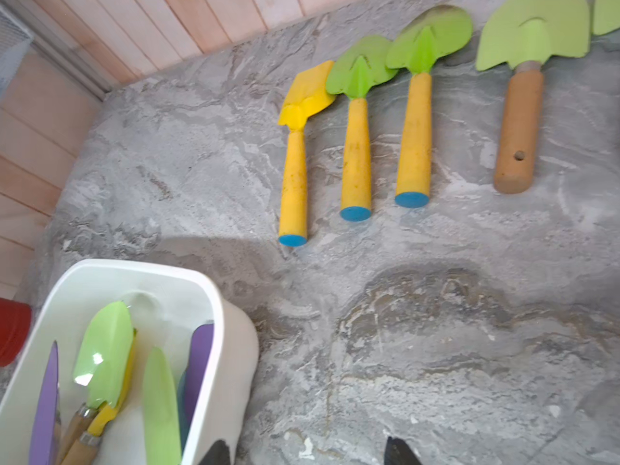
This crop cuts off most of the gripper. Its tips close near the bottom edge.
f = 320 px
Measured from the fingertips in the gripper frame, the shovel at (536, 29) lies 6.5 inches to the right, 5.3 inches up and 9.0 inches forward.
